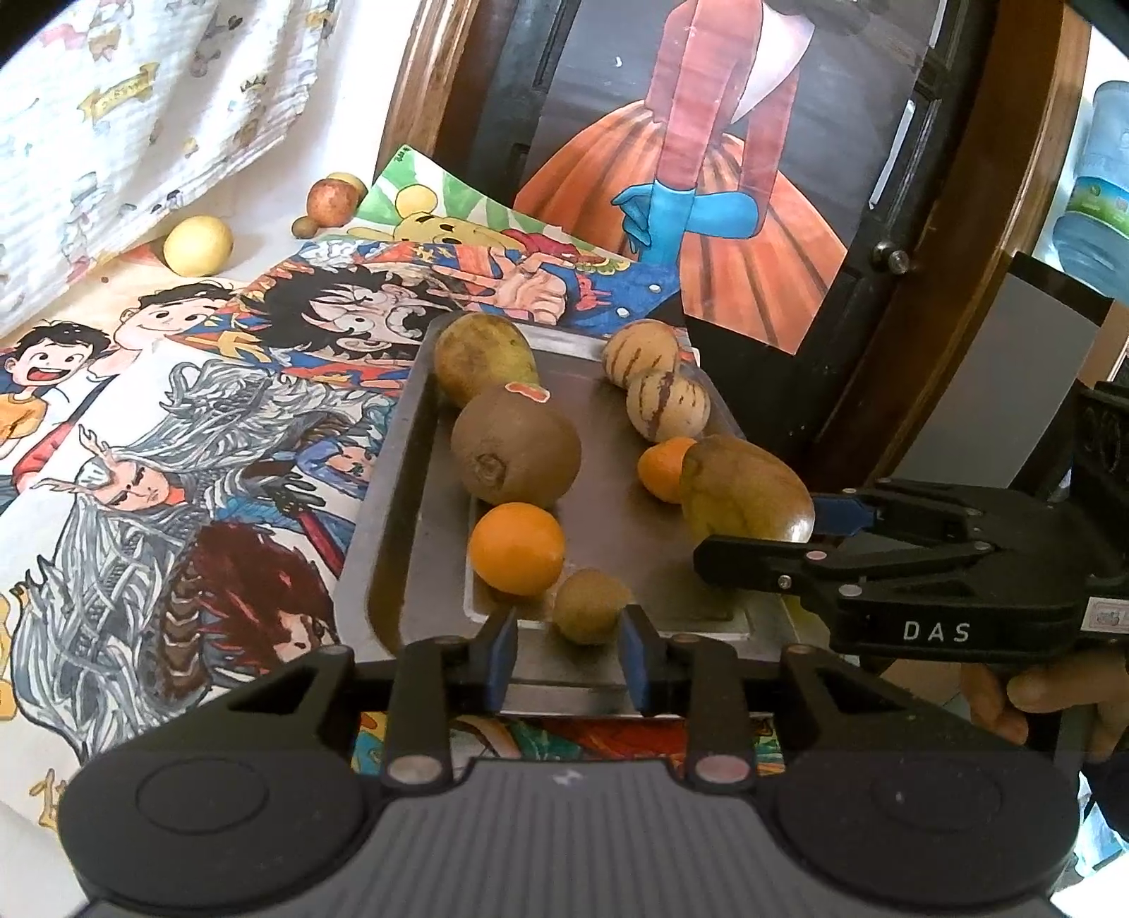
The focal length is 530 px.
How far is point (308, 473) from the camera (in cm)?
19.8
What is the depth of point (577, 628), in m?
0.16
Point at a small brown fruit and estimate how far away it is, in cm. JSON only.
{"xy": [590, 600], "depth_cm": 16.2}
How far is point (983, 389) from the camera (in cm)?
58.8
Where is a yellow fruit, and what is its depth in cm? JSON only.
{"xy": [197, 246], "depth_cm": 30.3}
